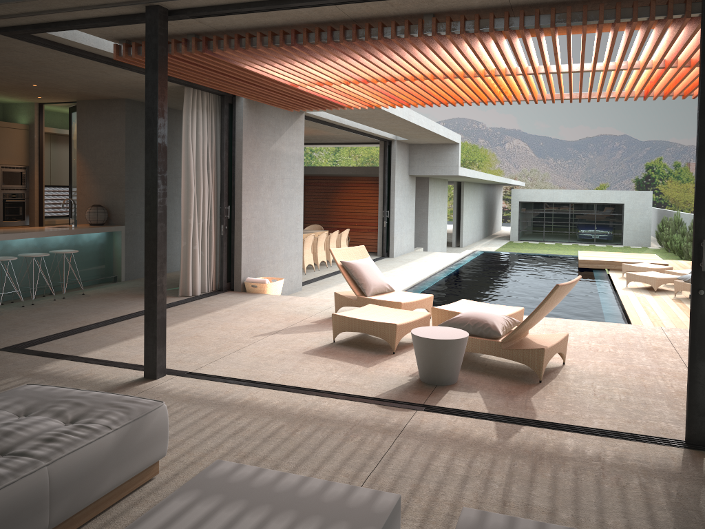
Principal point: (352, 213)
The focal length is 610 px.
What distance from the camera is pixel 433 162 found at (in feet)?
58.7

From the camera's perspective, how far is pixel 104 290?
29.4ft

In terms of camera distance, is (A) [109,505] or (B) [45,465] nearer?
(B) [45,465]

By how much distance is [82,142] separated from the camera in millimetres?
10111

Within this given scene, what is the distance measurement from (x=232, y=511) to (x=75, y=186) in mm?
9590

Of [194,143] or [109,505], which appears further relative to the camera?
[194,143]

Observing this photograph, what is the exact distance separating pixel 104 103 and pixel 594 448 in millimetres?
8937

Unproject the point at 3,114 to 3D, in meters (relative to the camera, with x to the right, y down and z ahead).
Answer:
(-6.13, -1.73, 10.69)

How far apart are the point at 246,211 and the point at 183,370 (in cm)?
438

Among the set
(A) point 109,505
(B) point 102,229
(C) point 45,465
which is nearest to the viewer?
(C) point 45,465

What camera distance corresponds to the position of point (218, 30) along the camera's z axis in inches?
216

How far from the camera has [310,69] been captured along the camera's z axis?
6362 millimetres

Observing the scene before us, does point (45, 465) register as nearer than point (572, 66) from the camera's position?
Yes

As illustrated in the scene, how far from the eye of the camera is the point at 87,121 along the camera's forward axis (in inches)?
396

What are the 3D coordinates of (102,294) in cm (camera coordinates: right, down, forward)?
(-355, 115, 863)

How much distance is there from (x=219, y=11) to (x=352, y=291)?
3.78 metres

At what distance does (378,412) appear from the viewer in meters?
4.20

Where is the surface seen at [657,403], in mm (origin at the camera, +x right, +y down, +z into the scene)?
(2274, 1422, 4540)

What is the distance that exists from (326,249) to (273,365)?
9.18 meters

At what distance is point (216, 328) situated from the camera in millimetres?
6756

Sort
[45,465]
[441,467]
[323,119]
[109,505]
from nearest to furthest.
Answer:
[45,465] < [109,505] < [441,467] < [323,119]

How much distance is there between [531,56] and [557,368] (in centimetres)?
280

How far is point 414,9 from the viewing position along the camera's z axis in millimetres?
4757
